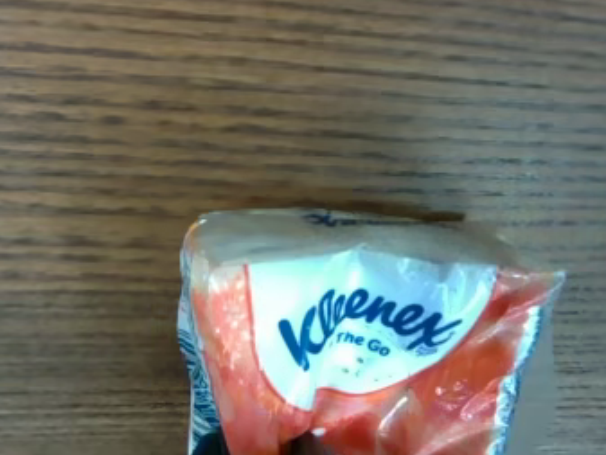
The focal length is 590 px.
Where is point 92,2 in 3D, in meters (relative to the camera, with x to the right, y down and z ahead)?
(-0.030, -0.032, 0.082)

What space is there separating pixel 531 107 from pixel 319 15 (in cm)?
4.1

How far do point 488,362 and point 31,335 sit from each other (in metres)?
0.074

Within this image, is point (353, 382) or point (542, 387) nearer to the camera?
point (353, 382)

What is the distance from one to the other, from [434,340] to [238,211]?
0.037 meters

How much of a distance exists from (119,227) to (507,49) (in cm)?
7.1

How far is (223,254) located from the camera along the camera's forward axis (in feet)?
0.267

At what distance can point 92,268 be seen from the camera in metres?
0.092

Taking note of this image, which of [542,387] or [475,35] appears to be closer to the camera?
[475,35]

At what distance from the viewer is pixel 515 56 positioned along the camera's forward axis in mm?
102

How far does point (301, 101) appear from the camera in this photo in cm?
9.4

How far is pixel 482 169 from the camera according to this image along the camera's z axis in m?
0.106

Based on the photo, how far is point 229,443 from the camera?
0.263 ft

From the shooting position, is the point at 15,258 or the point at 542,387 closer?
the point at 15,258

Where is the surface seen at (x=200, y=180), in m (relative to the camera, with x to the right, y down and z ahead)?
(-0.017, -0.007, 0.093)

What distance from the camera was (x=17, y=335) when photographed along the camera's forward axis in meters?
0.091

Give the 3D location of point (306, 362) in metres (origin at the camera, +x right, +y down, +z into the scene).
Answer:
(0.000, 0.019, 0.082)

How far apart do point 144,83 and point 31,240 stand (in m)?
0.030

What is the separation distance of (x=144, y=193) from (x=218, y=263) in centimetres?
2.1

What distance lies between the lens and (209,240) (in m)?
0.085

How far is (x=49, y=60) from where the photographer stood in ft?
0.271
